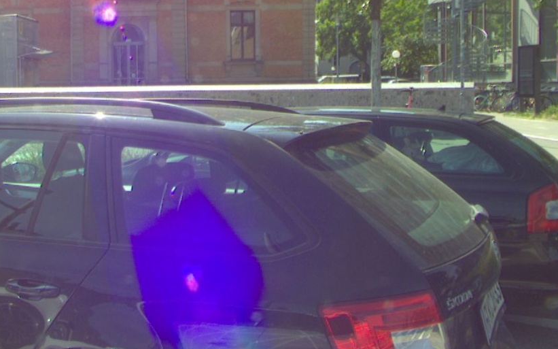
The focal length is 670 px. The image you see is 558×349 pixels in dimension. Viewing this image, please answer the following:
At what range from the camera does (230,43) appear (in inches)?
1409

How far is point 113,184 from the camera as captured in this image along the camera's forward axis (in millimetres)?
3755

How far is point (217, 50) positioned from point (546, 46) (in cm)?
1517

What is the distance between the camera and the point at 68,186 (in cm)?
328

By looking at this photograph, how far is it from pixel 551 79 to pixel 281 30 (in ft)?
41.6

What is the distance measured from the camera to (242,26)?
3593 centimetres

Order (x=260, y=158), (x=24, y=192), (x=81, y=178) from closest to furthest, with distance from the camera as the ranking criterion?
(x=260, y=158)
(x=81, y=178)
(x=24, y=192)

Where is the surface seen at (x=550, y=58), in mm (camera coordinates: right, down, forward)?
(11497, -4920, 31642)

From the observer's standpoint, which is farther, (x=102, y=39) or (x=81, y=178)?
(x=102, y=39)

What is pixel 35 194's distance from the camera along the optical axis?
13.1 ft

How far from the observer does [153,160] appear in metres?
2.25

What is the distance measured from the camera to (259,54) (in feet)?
118

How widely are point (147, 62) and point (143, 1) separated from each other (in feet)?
10.2

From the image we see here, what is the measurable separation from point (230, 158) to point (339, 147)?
46cm

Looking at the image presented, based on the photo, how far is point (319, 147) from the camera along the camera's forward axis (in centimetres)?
227

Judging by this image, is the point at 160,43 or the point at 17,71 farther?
the point at 160,43

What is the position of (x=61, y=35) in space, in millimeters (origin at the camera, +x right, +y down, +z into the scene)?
(-11644, -7113, 34159)

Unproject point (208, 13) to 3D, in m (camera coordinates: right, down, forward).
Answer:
(-3.72, -8.24, 35.33)

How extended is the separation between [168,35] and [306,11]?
755 cm

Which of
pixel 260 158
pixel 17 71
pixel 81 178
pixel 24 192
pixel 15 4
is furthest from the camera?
pixel 15 4

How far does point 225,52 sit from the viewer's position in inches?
1407

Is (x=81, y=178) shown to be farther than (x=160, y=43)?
No

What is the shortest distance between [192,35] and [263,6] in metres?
4.07
